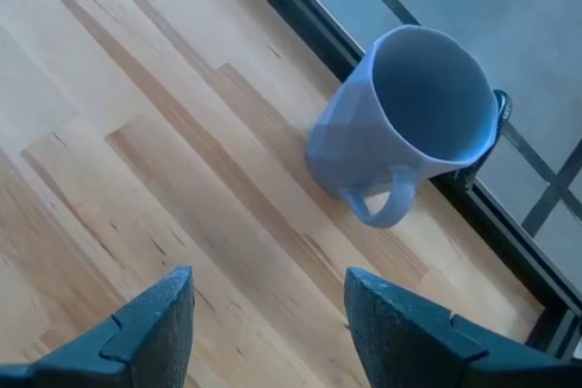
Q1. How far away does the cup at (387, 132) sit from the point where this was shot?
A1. 20.2 cm

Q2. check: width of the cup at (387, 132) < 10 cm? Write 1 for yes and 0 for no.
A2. 1

